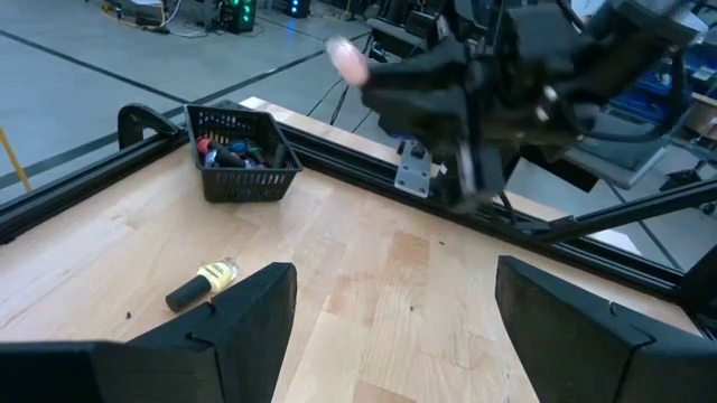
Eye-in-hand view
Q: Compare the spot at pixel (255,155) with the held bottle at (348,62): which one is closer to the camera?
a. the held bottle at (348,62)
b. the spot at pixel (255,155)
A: a
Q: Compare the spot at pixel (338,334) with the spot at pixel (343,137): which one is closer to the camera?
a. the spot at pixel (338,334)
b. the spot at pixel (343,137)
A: a
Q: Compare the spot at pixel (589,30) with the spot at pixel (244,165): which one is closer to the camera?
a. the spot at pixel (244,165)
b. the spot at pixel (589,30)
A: b
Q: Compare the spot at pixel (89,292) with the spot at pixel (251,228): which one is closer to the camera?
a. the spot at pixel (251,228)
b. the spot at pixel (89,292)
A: b
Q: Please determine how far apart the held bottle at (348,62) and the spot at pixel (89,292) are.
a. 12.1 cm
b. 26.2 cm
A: b
